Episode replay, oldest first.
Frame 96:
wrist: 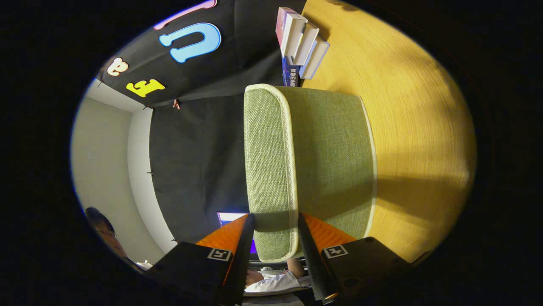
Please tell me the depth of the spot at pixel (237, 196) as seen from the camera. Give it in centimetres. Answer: 101.3
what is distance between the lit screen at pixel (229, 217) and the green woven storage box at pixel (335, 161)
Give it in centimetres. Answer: 98.9
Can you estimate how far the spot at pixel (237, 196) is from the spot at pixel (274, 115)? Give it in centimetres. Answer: 100.6
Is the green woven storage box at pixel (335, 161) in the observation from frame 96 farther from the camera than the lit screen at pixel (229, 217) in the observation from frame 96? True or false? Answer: false
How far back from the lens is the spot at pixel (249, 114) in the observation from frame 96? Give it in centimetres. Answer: 13.6
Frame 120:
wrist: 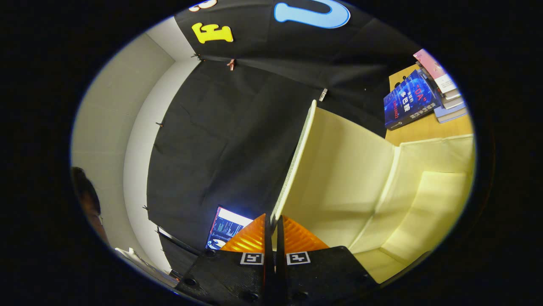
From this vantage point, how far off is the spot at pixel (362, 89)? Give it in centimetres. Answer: 62.6
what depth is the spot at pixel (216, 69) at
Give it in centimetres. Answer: 83.1
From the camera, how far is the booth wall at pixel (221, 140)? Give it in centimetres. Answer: 83.3
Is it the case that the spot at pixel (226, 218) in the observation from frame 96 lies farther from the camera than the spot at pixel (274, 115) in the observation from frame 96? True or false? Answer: true
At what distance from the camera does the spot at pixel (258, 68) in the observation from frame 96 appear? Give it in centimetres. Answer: 70.1
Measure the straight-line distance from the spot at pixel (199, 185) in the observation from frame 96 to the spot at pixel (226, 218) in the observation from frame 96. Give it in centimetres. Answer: 38.5
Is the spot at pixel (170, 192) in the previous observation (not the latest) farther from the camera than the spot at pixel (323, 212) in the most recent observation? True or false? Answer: true
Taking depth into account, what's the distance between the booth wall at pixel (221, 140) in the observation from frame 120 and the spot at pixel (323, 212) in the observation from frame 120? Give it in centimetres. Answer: 81.3
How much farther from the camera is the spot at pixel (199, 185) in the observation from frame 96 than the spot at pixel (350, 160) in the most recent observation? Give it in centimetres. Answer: 84.2
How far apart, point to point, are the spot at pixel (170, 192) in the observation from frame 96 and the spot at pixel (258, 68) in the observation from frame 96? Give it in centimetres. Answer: 137.1
